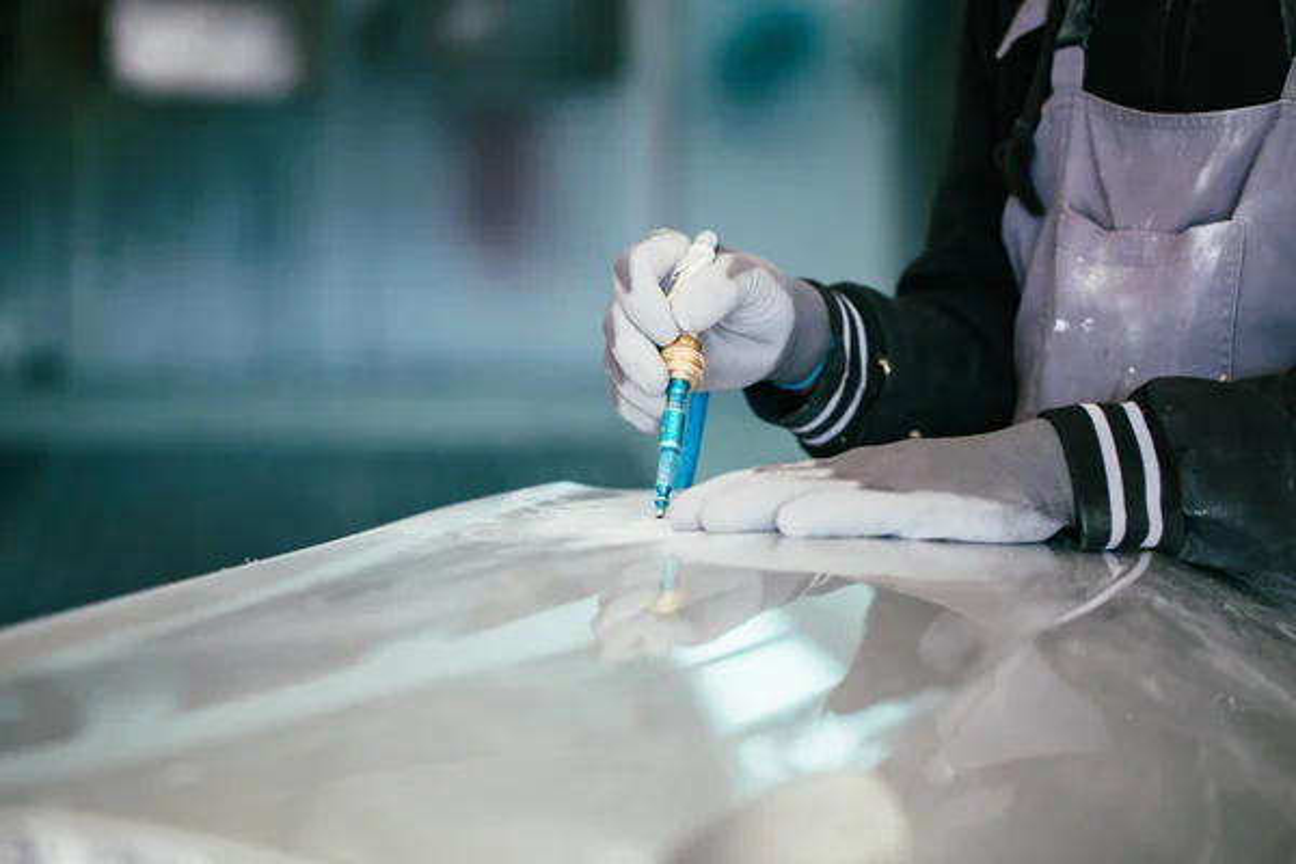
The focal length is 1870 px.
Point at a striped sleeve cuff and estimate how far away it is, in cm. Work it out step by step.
Location: (834, 379)
Edges: (800, 439), (865, 290)
Apparent span = sqrt((865 - 800)^2 + (439 - 290)^2) = 163 px
Real span ≈ 9.0 cm
Depth = focal length * real span / apparent span = 1870 * 9.0 / 163 = 103.3 cm
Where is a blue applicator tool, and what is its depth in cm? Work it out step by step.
Location: (683, 392)
Edges: (664, 515), (703, 232)
Apparent span = sqrt((703 - 664)^2 + (515 - 232)^2) = 286 px
Real span ≈ 14.1 cm
Depth = focal length * real span / apparent span = 1870 * 14.1 / 286 = 92.2 cm
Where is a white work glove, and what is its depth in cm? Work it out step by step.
Location: (899, 493)
Edges: (670, 510), (1068, 480)
Apparent span = sqrt((1068 - 670)^2 + (510 - 480)^2) = 399 px
Real span ≈ 17.9 cm
Depth = focal length * real span / apparent span = 1870 * 17.9 / 399 = 83.9 cm
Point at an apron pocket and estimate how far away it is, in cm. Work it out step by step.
Location: (1135, 309)
Edges: (1020, 370), (1243, 251)
Apparent span = sqrt((1243 - 1020)^2 + (370 - 251)^2) = 253 px
Real span ≈ 12.9 cm
Depth = focal length * real span / apparent span = 1870 * 12.9 / 253 = 95.3 cm
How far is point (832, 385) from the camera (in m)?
1.036
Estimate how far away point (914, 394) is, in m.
1.057
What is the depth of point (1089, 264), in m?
0.973
